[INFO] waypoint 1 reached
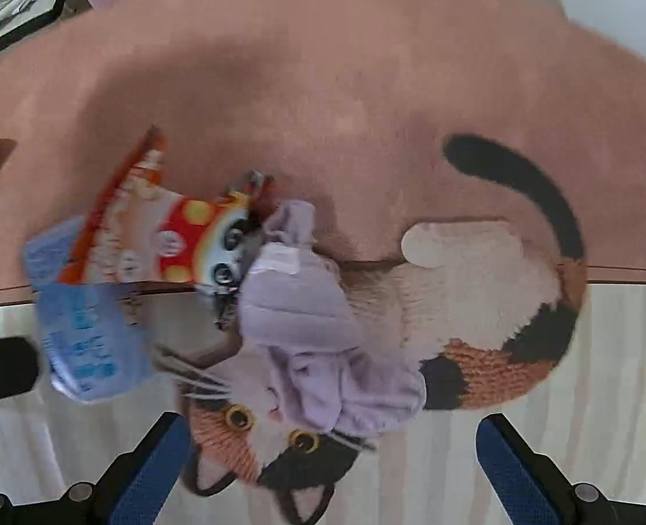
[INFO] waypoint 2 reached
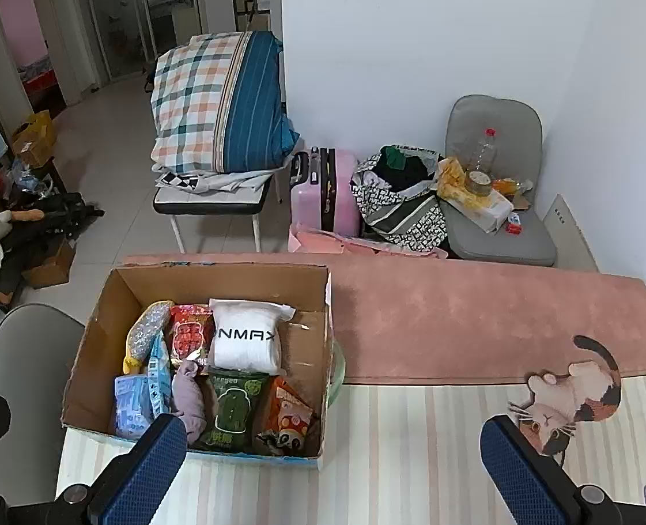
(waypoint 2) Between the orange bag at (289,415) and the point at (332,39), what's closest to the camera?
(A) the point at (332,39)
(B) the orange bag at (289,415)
(B) the orange bag at (289,415)
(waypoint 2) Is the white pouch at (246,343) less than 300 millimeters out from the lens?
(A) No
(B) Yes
(A) No
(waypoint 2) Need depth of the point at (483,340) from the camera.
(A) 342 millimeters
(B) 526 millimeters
(B) 526 millimeters
